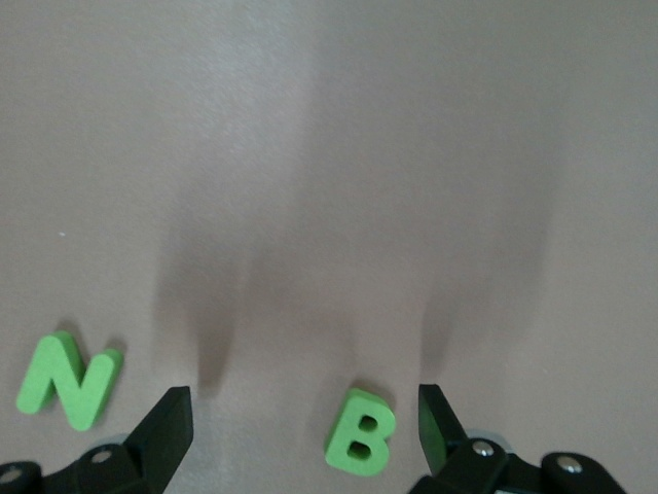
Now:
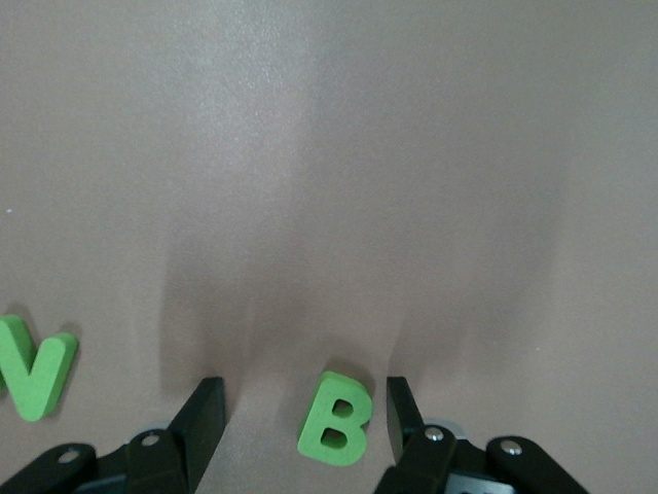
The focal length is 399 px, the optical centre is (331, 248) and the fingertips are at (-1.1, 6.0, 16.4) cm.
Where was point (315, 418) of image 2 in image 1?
[342, 432]
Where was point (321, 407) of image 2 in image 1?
[347, 421]
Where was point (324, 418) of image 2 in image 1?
[350, 432]
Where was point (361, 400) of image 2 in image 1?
[384, 416]
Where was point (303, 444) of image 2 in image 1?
[331, 455]
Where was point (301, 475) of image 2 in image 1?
[328, 485]
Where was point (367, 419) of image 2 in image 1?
[390, 433]
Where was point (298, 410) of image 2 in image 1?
[324, 422]
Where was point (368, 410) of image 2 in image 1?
[391, 424]
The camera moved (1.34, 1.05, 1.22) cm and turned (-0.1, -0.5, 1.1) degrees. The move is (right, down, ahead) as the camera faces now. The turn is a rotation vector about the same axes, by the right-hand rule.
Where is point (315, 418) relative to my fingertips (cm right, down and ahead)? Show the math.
In image 1: (342, 432)
Lens distortion: small
Without the rotation = (342, 432) rotated by (0.1, 0.5, -1.1) degrees = (349, 431)
Disparity in x = 349 - 315 = 34 px
Pixels from centre = 349 - 331 = 18 px
Depth = (focal length * move right - pixels from centre * move ahead) / disparity = (399 * 1.34 - 18 * 1.22) / 34 = (534.66 - 21.96) / 34 = 512.7 / 34 = 15.1 cm
Right of the camera = (x - centre x) * depth / focal length = (315 - 331) * 15.1 / 399 = -0.6 cm
Down from the camera = (y - centre y) * depth / focal length = (418 - 248) * 15.1 / 399 = 6.4 cm
From the fingertips = (right, down, depth) - fingertips = (-0.6, 6.4, 15.1) - (-1.1, 6.0, 16.4) = (0.5, 0.4, -1.3) cm
Would closing now pinch that exact spot? yes
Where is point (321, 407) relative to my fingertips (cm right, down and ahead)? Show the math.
In image 1: (347, 421)
Lens distortion: small
Without the rotation = (347, 421) rotated by (0.1, 0.5, -1.1) degrees = (354, 420)
Disparity in x = 354 - 321 = 33 px
Pixels from centre = 354 - 331 = 23 px
Depth = (focal length * move right - pixels from centre * move ahead) / disparity = (399 * 1.34 - 23 * 1.22) / 33 = (534.66 - 28.06) / 33 = 506.6 / 33 = 15.4 cm
Right of the camera = (x - centre x) * depth / focal length = (321 - 331) * 15.4 / 399 = -0.4 cm
Down from the camera = (y - centre y) * depth / focal length = (407 - 248) * 15.4 / 399 = 6.1 cm
From the fingertips = (right, down, depth) - fingertips = (-0.4, 6.1, 15.4) - (-1.1, 6.0, 16.4) = (0.7, 0.1, -1.0) cm
Would closing now pinch that exact spot? yes
